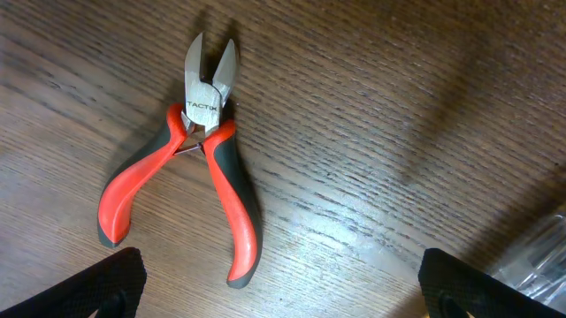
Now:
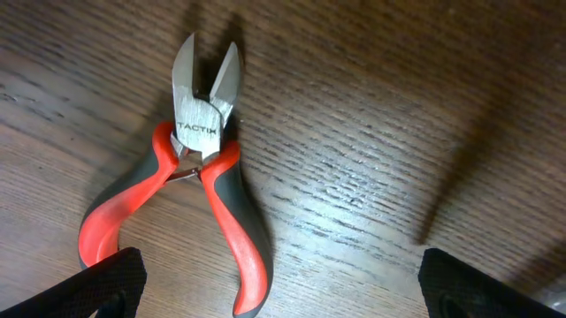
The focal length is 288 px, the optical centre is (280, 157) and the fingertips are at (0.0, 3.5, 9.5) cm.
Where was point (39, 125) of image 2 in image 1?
[75, 108]
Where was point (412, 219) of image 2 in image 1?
[379, 192]
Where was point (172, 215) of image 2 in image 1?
[178, 188]
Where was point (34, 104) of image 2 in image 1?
[75, 91]
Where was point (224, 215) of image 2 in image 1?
[221, 181]
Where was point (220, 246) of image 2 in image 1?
[218, 218]
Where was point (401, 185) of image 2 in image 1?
[368, 160]
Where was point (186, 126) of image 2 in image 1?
[193, 104]
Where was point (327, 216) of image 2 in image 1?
[308, 189]
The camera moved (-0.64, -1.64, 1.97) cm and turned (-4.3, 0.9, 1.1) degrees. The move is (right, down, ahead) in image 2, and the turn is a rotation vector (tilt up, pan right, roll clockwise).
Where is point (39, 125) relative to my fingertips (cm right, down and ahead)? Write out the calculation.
In image 1: (75, 108)
Lens distortion: small
Corrected for the turn = (75, 108) rotated by (4.3, -0.9, -1.1) degrees = (64, 89)
Disparity in y = 89 - 125 = -36 px
Pixels from centre = 89 - 157 = -68 px
Depth = (focal length * move down - pixels from centre * move ahead) / disparity = (288 * (-1.64) - (-68) * 1.97) / (-36) = (-472.32 - (-133.96)) / (-36) = -338.36 / (-36) = 9.4 cm
Right of the camera ≈ -8.0 cm
Down from the camera ≈ -1.1 cm
From the fingertips = (right, down, depth) - fingertips = (-8.0, -1.1, 9.4) - (0.0, 3.5, 9.5) = (-8.0, -4.6, -0.1) cm
Would the fingertips close on that exact spot? no
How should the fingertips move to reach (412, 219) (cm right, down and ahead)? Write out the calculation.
In image 1: (379, 192)
Lens distortion: small
Corrected for the turn = (379, 192) rotated by (4.3, -0.9, -1.1) degrees = (374, 168)
Disparity in y = 168 - 219 = -51 px
Pixels from centre = 168 - 157 = 11 px
Depth = (focal length * move down - pixels from centre * move ahead) / disparity = (288 * (-1.64) - 11 * 1.97) / (-51) = (-472.32 - 21.67) / (-51) = -493.99 / (-51) = 9.7 cm
Right of the camera = (x - centre x) * depth / focal length = (412 - 280) * 9.7 / 288 = 4.4 cm
Down from the camera = (y - centre y) * depth / focal length = (219 - 157) * 9.7 / 288 = 2.1 cm
From the fingertips = (right, down, depth) - fingertips = (4.4, 2.1, 9.7) - (0.0, 3.5, 9.5) = (4.4, -1.4, 0.2) cm
Would the fingertips close on that exact spot? maybe
